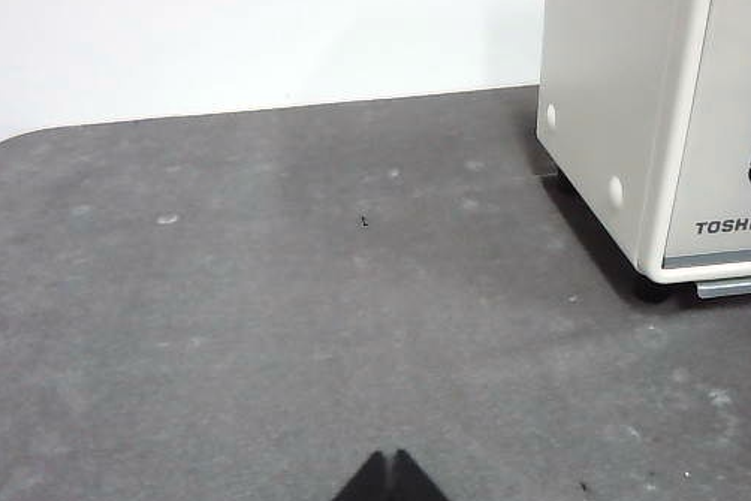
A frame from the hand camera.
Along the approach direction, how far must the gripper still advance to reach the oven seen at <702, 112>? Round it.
8 inches

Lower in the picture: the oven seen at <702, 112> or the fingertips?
the fingertips

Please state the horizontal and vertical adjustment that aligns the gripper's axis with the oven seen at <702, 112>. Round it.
right 5 inches, up 2 inches

